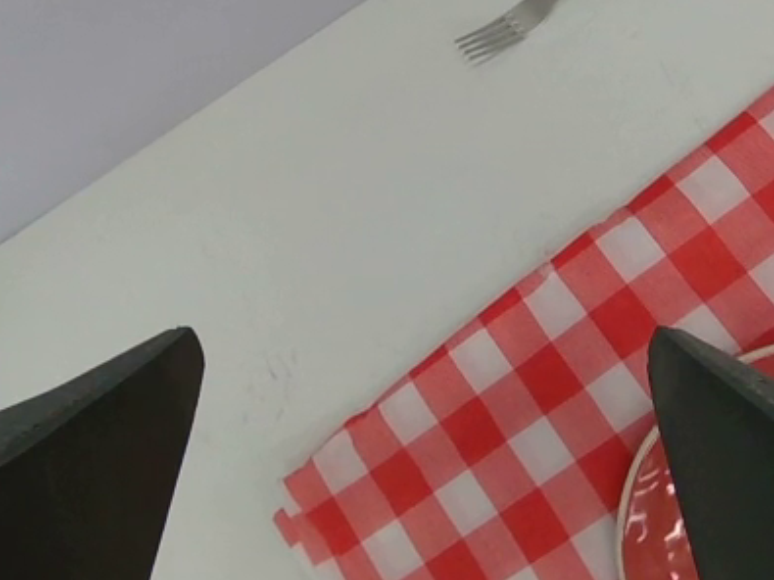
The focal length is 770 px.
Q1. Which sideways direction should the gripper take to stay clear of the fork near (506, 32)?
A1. Left

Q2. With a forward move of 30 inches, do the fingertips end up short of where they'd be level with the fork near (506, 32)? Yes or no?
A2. No

